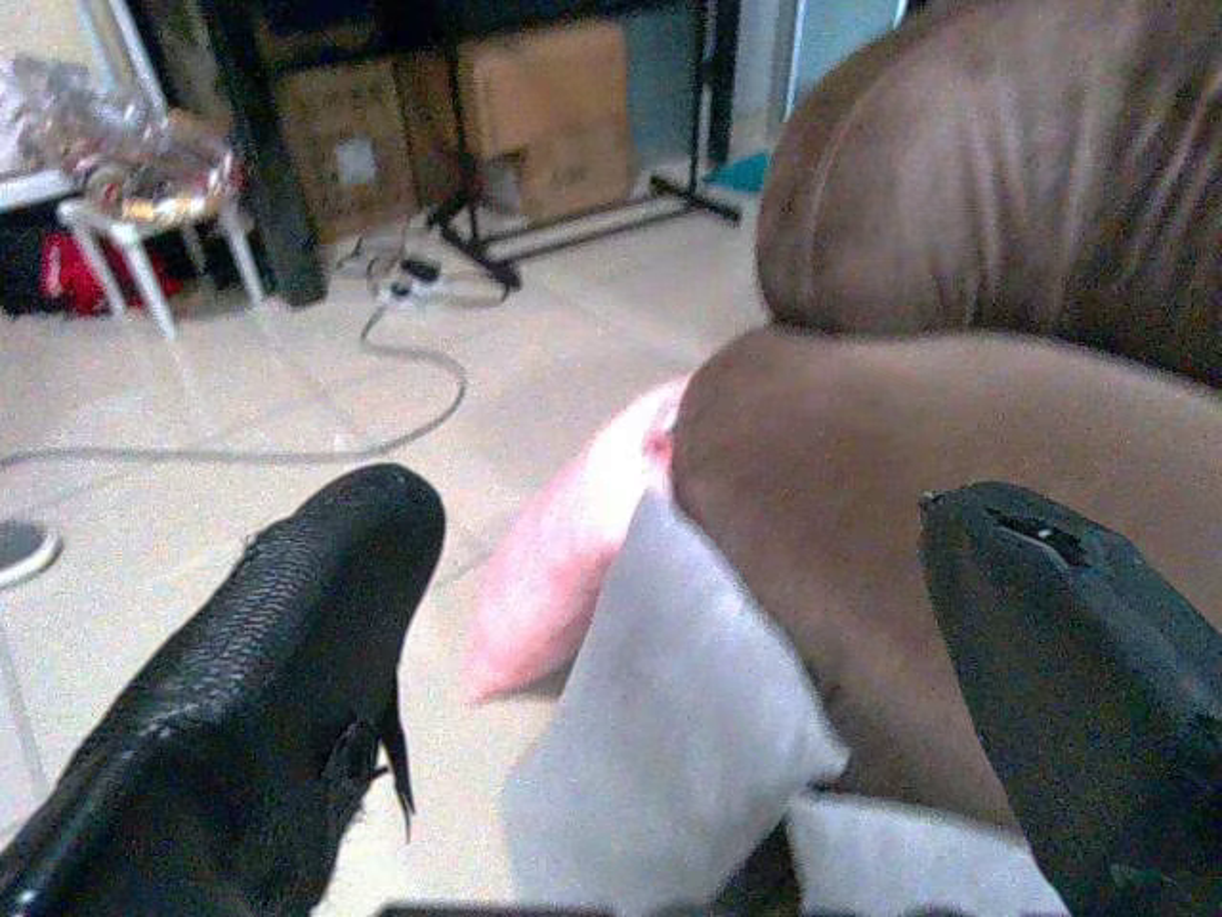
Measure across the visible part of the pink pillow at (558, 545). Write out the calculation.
Real size ≈ 39.5 cm
Edge pixels: (482, 700), (627, 407)
Size in pixels = √((627 − 482)² + (700 − 407)²) = 327 px
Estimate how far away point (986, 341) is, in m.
0.811
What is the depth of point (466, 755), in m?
0.883
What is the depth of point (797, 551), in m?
0.582
